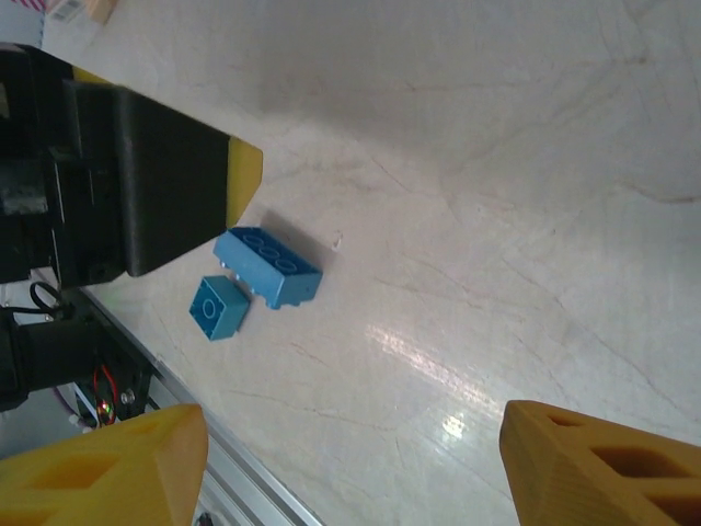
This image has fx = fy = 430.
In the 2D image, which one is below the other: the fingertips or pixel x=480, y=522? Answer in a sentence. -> Pixel x=480, y=522 appears below the fingertips in the 2D image.
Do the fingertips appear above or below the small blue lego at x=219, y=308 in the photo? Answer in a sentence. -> The fingertips appear below the small blue lego at x=219, y=308 in the photo.
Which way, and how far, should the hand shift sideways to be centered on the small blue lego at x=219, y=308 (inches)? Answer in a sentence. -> The horizontal offset in the image from the tool tip to the small blue lego at x=219, y=308 is 3.4 in to the left.
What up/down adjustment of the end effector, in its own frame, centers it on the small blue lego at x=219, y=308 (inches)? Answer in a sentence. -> The up/down offset of the small blue lego at x=219, y=308 from the tool axis, in the gripper's own frame, is 3.2 in down.
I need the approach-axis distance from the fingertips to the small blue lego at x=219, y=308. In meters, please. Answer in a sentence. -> The approach depth from the fingertips to the small blue lego at x=219, y=308 is about 0.176 m.
